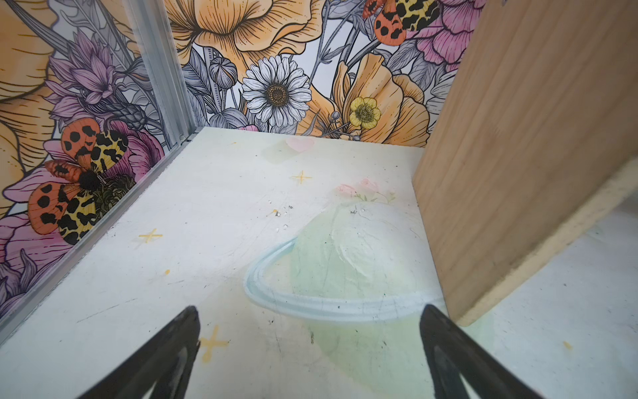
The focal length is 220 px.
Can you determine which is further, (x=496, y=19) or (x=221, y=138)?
(x=221, y=138)

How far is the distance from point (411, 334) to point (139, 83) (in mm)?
481

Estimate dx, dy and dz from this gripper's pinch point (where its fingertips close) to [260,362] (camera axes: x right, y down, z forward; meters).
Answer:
(-0.037, 0.069, 0.075)

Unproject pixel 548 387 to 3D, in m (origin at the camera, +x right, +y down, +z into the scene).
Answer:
(0.179, 0.137, 0.169)

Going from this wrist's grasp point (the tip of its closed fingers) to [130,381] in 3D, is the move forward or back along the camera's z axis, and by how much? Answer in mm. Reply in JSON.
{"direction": "back", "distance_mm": 33}

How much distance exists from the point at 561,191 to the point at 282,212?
235 mm

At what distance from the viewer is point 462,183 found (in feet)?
0.672

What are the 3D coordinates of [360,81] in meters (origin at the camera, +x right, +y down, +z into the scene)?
(0.087, -0.183, 0.395)

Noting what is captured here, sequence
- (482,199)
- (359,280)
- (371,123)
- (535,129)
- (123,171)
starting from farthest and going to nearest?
(371,123) → (123,171) → (359,280) → (482,199) → (535,129)

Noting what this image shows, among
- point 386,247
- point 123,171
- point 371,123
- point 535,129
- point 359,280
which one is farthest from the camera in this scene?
point 371,123

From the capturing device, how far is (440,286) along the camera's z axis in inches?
8.62

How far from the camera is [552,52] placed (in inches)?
5.23

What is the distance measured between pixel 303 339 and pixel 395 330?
0.257 feet

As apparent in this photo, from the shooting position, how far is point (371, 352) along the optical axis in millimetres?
177

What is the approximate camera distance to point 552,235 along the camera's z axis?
0.396ft

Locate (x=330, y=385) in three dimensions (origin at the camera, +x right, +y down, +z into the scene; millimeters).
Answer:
(14, 130, 161)

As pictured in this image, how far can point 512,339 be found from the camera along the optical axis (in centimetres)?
19.0

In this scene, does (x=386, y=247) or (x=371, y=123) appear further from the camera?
(x=371, y=123)

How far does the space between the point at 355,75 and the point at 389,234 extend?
0.881 ft

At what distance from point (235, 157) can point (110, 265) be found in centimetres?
20.2

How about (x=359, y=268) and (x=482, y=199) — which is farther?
(x=359, y=268)

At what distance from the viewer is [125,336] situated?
17.5cm

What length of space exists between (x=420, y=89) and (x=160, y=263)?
17.69 inches

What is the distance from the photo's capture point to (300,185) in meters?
0.323

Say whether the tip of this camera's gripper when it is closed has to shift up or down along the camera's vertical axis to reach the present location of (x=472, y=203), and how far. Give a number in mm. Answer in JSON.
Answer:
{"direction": "up", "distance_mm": 42}

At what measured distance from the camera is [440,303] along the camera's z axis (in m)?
0.208

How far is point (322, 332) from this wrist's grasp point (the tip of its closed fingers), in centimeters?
10.9
